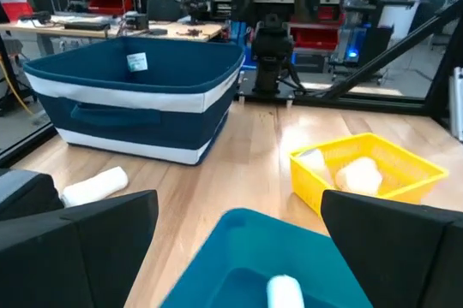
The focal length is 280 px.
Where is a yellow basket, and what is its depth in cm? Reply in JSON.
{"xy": [369, 171], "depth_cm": 32.1}
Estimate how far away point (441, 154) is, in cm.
46.4
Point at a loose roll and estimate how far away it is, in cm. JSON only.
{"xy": [95, 185], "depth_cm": 34.1}
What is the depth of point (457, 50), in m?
0.527
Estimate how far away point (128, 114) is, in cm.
35.9
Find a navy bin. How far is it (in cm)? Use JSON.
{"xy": [134, 102], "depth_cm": 34.8}
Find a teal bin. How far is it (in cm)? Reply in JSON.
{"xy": [258, 256], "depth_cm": 25.2}
